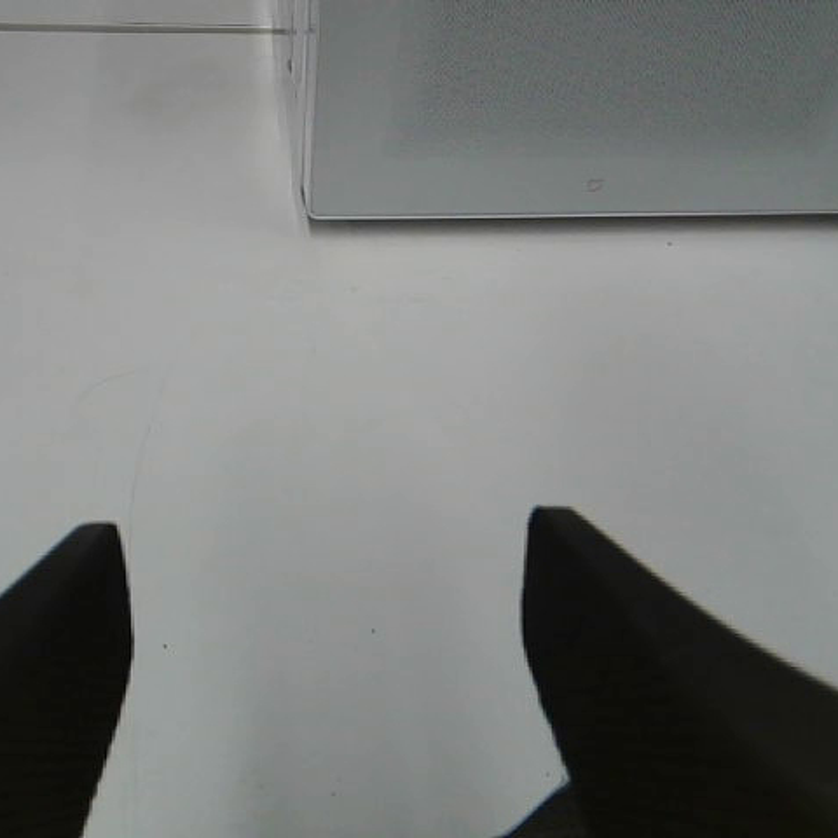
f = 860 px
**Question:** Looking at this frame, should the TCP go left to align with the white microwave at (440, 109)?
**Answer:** No.

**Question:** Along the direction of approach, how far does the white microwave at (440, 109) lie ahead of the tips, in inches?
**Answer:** 14.3

